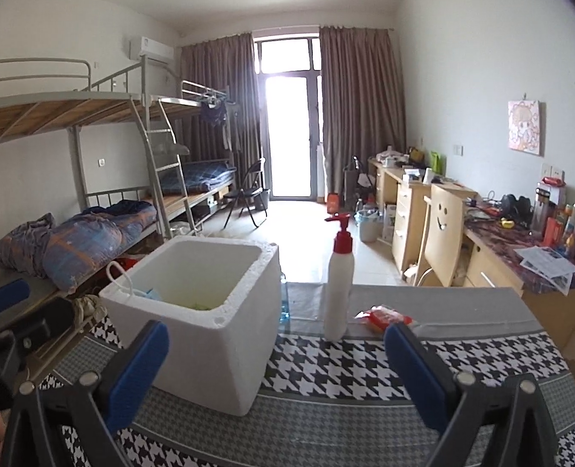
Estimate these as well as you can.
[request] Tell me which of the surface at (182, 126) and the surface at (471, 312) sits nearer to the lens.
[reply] The surface at (471, 312)
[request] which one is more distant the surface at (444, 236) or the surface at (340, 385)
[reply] The surface at (444, 236)
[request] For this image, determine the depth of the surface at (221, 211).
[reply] About 143.4 in
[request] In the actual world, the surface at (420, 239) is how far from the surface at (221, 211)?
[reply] About 107.2 in
